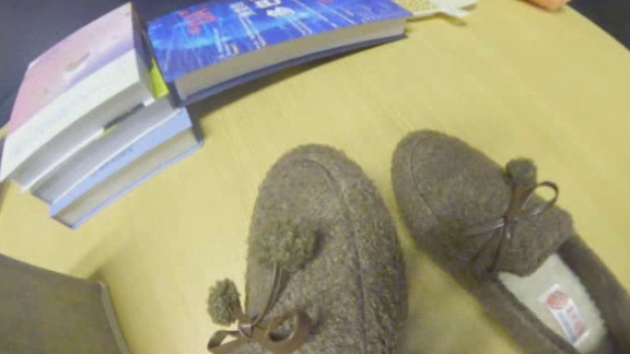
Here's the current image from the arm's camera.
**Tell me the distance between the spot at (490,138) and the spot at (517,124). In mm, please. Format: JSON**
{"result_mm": 40}

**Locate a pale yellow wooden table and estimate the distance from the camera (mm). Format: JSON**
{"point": [556, 103], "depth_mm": 316}

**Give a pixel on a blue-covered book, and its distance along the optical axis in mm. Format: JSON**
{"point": [277, 26], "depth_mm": 341}

